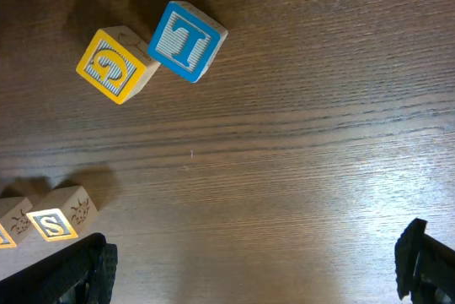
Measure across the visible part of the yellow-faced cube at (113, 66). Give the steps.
Actual span ≈ 4.0 cm
Edge pixels: (97, 88), (138, 36)
Span in the image = √((138 − 97)² + (88 − 36)²) = 66 px
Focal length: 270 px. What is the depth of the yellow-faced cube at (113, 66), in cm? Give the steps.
Depth = focal length × actual span ÷ span in the image = 270 × 4.0 ÷ 66 = 16.4 cm
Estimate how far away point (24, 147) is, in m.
0.22
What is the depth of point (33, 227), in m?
0.24
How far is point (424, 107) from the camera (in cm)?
18.2
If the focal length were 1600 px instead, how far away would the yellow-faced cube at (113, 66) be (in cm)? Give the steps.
Depth = focal length × actual span ÷ span in the image = 1600 × 4.0 ÷ 66 = 97.0 cm
